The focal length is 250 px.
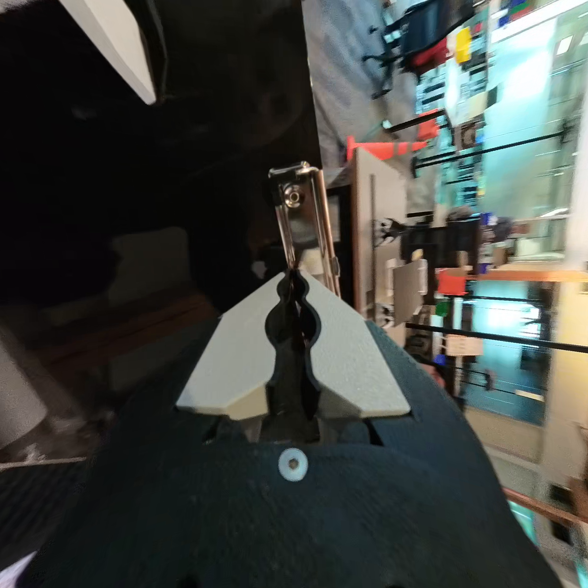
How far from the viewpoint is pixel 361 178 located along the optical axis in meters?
1.181

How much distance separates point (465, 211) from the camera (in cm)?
475.1

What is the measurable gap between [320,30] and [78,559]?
3.117 metres

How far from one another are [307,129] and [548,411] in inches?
292.66

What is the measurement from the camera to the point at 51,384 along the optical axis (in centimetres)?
16.8

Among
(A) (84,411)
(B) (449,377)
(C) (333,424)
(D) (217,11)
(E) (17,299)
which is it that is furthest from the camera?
(B) (449,377)

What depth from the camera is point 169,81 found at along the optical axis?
120 mm

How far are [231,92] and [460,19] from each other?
3590 mm

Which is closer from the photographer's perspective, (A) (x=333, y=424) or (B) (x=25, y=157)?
(A) (x=333, y=424)

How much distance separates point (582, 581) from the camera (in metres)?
3.591

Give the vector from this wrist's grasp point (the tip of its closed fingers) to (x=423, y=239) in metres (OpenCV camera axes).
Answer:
(1.500, -0.624, 2.713)

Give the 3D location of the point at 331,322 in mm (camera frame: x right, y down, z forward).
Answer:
(14, 11, 94)

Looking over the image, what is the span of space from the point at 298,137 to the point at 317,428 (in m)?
0.172

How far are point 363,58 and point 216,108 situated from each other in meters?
3.763

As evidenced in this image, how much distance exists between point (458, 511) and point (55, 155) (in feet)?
0.694

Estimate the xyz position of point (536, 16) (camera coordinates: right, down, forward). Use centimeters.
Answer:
(395.6, -451.5, 402.1)

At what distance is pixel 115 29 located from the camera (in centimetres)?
9.6

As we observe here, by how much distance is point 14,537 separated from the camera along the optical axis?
190mm

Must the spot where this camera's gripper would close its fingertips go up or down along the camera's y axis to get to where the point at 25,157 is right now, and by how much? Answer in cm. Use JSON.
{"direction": "up", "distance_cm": 5.8}

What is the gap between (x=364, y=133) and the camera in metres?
2.926

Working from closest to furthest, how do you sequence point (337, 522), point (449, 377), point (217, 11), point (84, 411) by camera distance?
point (337, 522) → point (217, 11) → point (84, 411) → point (449, 377)

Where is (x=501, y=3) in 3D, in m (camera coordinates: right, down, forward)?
(3.097, -4.338, 3.688)

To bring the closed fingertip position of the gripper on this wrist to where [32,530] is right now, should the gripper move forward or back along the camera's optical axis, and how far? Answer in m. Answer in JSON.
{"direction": "forward", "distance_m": 0.043}

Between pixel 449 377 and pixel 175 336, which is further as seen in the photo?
pixel 449 377

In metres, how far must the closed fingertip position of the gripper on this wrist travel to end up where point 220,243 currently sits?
0.050

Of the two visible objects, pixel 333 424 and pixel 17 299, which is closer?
pixel 333 424

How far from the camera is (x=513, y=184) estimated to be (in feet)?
15.232
